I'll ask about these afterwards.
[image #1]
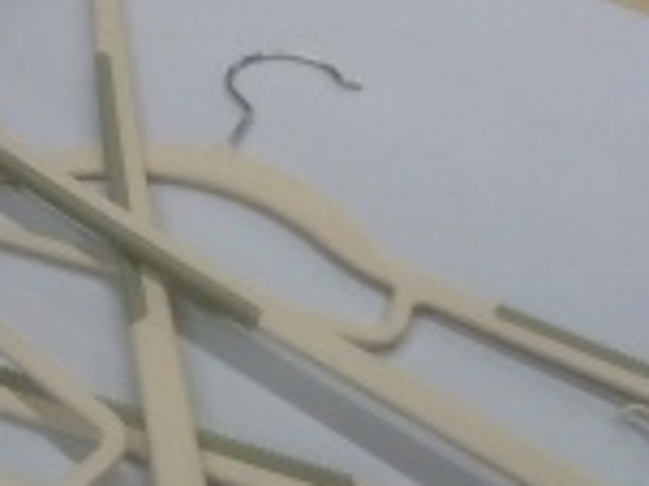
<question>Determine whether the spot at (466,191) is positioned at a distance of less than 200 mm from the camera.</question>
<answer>No.</answer>
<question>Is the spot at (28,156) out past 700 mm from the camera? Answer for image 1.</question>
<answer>No.</answer>
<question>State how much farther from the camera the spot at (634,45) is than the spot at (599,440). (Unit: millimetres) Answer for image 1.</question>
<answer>180</answer>
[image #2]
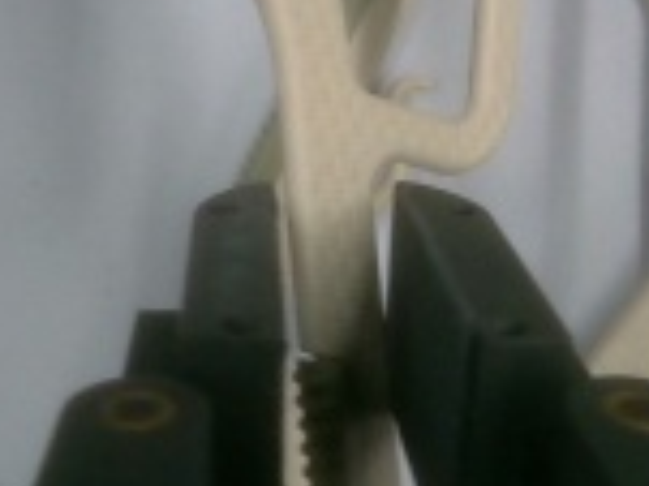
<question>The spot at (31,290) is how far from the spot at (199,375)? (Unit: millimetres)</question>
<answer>89</answer>
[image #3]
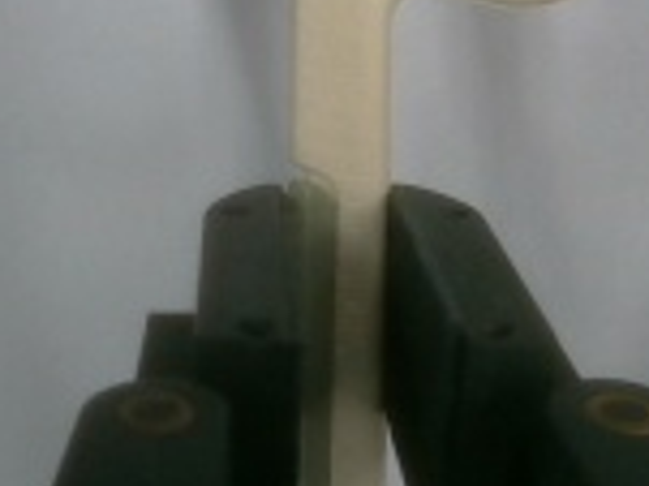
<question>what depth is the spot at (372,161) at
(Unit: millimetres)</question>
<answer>86</answer>
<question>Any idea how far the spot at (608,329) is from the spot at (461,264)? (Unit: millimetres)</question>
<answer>74</answer>
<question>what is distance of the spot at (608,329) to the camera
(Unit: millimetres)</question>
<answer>145</answer>
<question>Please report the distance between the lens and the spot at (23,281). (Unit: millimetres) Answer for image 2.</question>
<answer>150</answer>
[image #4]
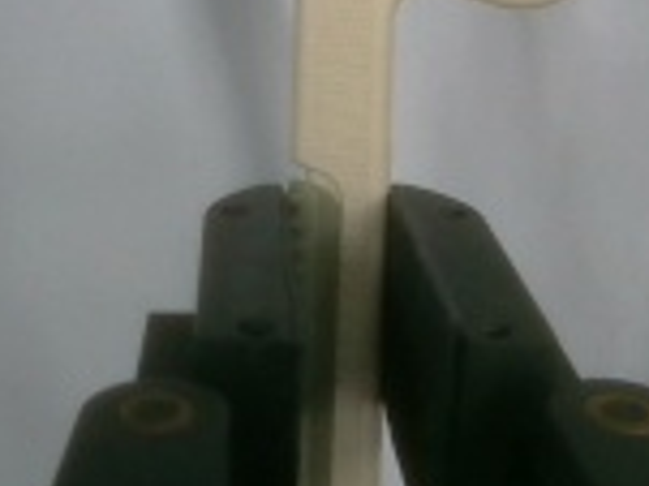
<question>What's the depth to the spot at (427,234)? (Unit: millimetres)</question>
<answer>83</answer>
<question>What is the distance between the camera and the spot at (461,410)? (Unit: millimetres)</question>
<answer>72</answer>
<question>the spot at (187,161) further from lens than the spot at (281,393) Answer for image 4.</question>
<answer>Yes.</answer>
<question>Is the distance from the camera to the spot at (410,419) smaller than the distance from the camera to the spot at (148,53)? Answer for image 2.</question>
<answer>Yes.</answer>
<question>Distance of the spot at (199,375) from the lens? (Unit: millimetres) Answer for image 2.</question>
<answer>70</answer>
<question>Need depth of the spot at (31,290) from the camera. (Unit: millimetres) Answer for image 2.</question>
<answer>150</answer>
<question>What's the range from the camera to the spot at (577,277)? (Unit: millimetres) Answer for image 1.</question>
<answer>303</answer>
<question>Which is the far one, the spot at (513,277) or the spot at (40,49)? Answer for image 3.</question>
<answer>spot at (40,49)</answer>
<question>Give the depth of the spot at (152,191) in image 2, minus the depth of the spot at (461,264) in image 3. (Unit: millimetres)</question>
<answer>74</answer>
